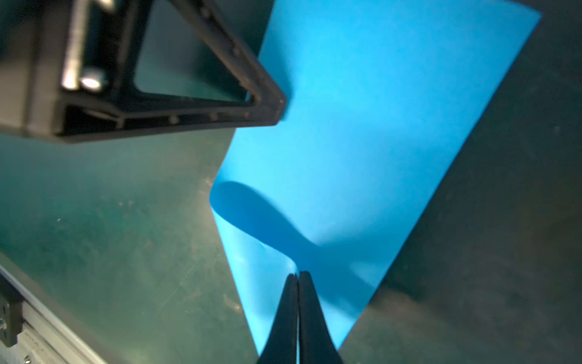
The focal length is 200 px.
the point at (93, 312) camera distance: 19.7 centimeters
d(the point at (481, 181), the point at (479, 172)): 0.4 centimeters
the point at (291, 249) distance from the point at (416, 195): 6.8 centimeters
